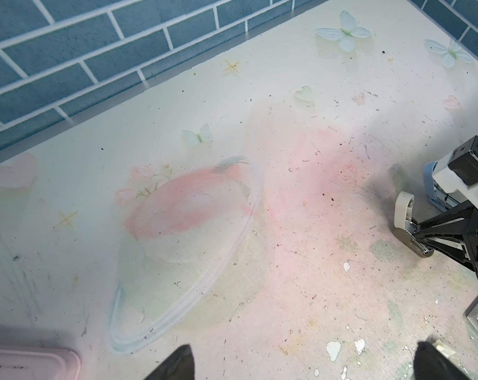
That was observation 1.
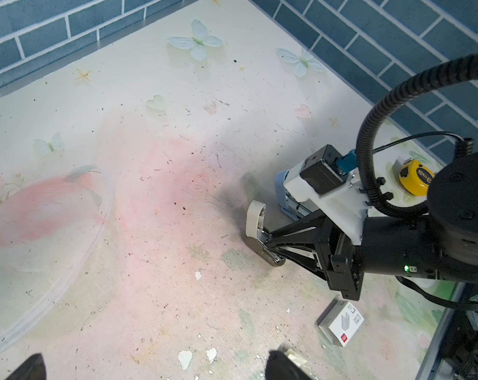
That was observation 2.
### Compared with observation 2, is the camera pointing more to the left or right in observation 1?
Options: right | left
left

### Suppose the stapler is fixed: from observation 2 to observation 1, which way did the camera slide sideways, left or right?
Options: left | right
left

